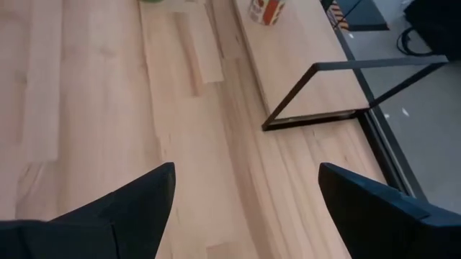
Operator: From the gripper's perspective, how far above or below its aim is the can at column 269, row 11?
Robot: 111mm up
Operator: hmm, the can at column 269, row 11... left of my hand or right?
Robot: right
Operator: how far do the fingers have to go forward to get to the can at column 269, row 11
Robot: 382mm
